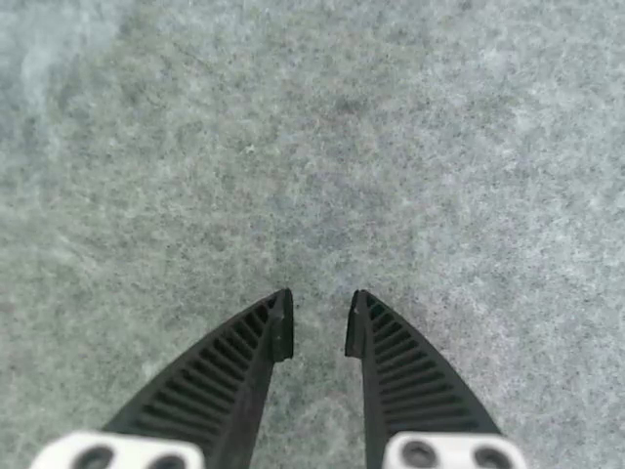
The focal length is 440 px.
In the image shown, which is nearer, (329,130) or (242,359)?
(242,359)

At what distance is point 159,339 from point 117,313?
14 millimetres

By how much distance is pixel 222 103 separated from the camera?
0.137m

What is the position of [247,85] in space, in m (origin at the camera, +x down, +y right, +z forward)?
(-0.047, -0.024, 0.139)

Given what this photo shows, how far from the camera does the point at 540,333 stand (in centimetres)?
14.7

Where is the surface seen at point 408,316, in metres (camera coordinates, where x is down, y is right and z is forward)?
(0.026, 0.028, 0.141)

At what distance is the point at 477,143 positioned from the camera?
15.0cm

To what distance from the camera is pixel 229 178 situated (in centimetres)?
13.6

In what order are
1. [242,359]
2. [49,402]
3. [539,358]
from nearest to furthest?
[242,359] < [49,402] < [539,358]

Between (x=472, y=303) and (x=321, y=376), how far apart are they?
5.4cm

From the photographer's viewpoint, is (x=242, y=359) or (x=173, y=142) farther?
(x=173, y=142)

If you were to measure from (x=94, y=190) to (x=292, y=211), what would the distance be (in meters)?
0.058

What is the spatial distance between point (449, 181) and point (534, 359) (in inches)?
2.56

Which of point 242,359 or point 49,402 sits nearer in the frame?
point 242,359

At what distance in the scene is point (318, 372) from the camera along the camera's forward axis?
0.135 m

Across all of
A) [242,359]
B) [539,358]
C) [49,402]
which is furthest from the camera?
[539,358]

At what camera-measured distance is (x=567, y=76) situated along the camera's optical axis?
0.157 metres

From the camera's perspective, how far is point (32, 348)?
0.405 ft

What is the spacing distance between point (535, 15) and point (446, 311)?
110 mm

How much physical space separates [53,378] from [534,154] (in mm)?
166

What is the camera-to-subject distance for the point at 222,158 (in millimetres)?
136

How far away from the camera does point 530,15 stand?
0.157 m

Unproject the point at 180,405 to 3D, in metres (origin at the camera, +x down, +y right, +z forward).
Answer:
(0.033, -0.027, 0.085)
